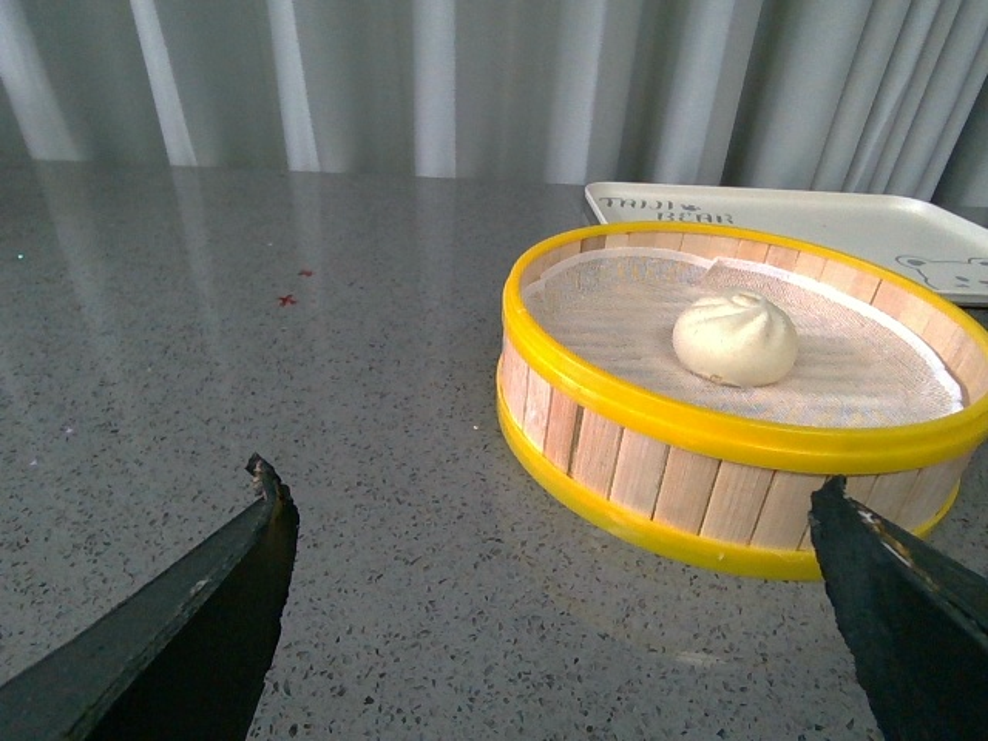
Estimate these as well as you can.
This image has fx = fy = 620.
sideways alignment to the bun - Right: 105 millimetres.
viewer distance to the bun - 285 millimetres.
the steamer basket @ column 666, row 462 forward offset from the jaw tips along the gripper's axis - 99 millimetres.
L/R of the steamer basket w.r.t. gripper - Right.
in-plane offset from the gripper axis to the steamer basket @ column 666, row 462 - Right: 53 millimetres, then down: 67 millimetres.
